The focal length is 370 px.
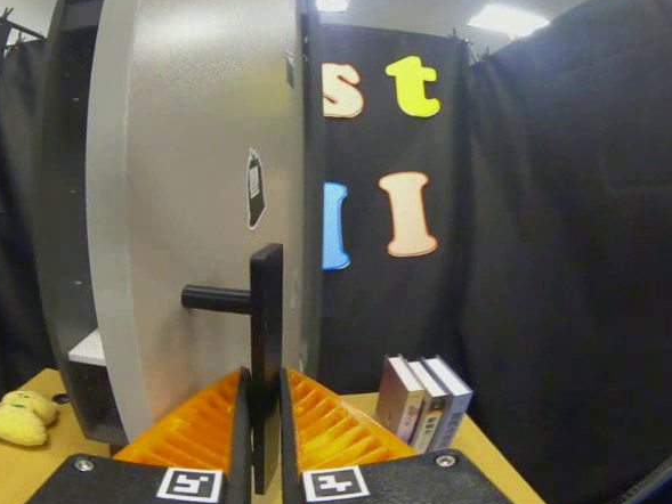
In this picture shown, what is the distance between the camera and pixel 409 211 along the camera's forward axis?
1110 mm

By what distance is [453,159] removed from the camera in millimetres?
1133

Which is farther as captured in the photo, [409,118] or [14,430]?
[409,118]

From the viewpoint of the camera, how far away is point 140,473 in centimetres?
6.0

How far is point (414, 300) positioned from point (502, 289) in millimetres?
276

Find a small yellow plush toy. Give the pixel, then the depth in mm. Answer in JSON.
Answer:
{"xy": [21, 416], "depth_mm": 465}

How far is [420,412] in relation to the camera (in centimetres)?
53.8

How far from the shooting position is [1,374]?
0.746 m

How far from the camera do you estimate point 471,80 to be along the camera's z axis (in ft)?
3.699

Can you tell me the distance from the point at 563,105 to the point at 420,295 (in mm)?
789

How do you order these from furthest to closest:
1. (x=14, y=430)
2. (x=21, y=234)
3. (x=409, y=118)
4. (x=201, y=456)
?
(x=409, y=118)
(x=21, y=234)
(x=14, y=430)
(x=201, y=456)

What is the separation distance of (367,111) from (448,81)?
13.68 inches

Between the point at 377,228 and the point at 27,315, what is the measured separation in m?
1.086

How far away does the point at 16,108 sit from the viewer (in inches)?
28.79

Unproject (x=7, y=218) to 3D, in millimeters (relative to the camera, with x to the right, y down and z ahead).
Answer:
(-929, -82, 762)

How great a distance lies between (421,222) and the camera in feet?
3.677

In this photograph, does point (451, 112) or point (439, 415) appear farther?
point (451, 112)

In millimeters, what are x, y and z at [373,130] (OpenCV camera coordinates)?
(124, -415, 1075)

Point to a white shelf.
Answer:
(89, 347)
